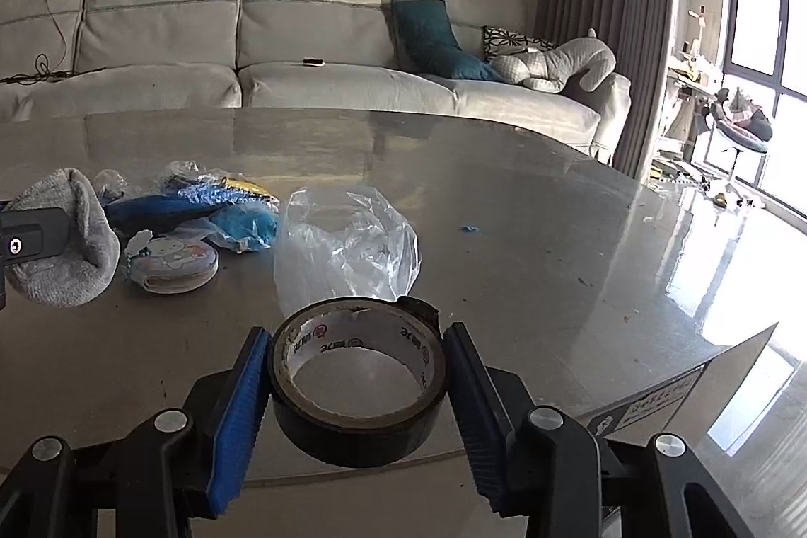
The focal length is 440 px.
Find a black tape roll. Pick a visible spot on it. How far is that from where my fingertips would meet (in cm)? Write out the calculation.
Where the fingertips would meet: at (361, 353), depth ≈ 12.9 cm
Black tape roll: at (400, 330), depth ≈ 12.5 cm
Forward = object depth - fingertip depth = 12.5 - 12.9 = -0.4 cm
Right of the fingertips ≈ 1.1 cm
Down from the fingertips ≈ -0.8 cm
Total distance = √(forward² + right² + down²) = √((-0.4)² + 1.1² + (-0.8)²) = 1.4 cm
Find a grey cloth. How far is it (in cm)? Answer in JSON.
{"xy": [66, 279], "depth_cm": 13.3}
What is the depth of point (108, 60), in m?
1.480
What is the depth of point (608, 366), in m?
0.205
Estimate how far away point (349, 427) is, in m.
0.094
